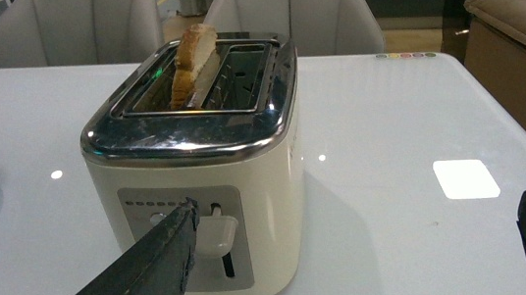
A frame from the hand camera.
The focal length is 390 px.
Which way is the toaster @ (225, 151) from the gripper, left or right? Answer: Left.
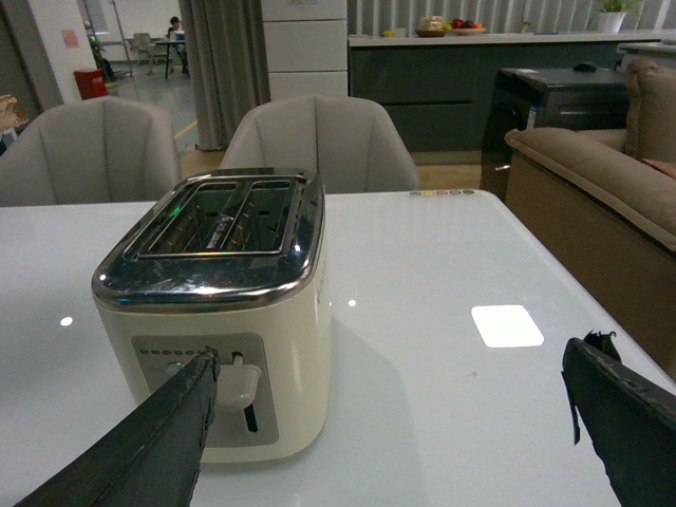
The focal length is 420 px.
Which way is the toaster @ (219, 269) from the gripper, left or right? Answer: Left.
